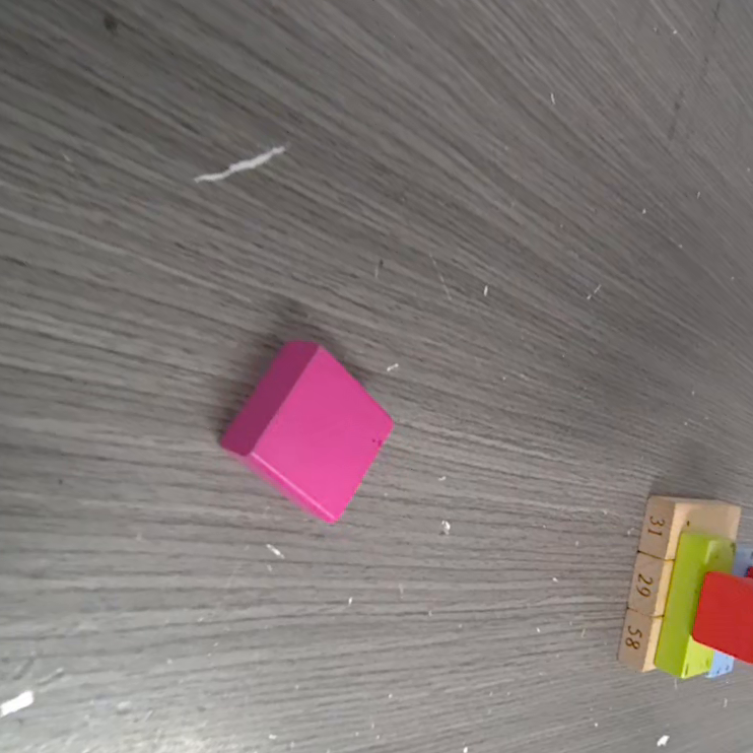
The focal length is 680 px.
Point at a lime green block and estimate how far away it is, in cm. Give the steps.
Position in the image: (701, 548)
Edges: (679, 676), (708, 535)
Size in the image = √((708 - 679)² + (676 - 535)²) = 144 px
True size ≈ 6.0 cm
Depth = focal length × true size / size in the image = 680 × 6.0 / 144 = 28.3 cm
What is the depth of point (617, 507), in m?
0.290
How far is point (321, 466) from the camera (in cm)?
16.1
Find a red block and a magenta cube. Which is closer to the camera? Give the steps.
Red block: at (736, 603), depth ≈ 28.7 cm
Magenta cube: at (310, 430), depth ≈ 15.7 cm
Comparison: 15.7 < 28.7
Closer to the camera: magenta cube
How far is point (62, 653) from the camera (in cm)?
14.1
